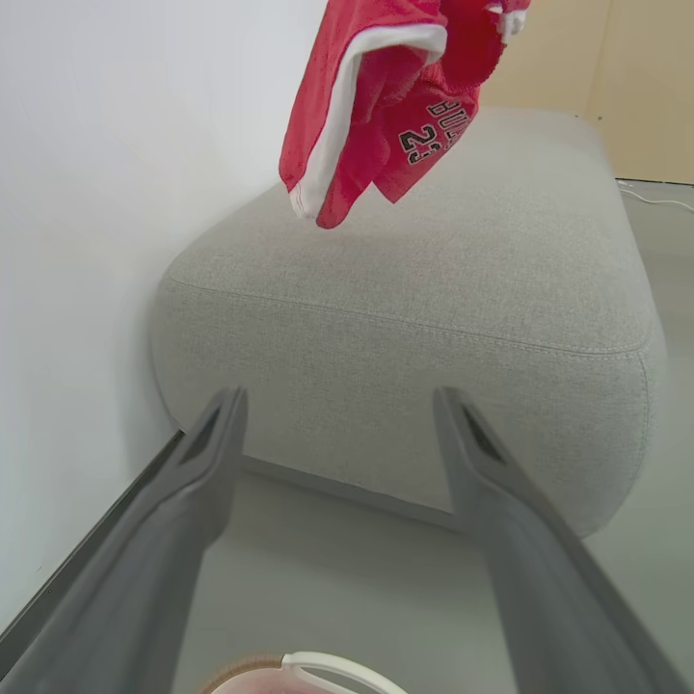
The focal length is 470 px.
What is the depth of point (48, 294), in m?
0.46
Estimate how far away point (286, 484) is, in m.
0.69
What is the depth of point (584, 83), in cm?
168.7
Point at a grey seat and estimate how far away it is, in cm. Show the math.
Position in the image: (457, 270)
Endpoints: (157, 291), (662, 331)
Size in pixels = sqrt((662 - 157)**2 + (331 - 291)**2) = 507 px
True size ~ 52.3 cm
Distance = focal length * true size / size in pixels = 470 * 52.3 / 507 = 48.5 cm
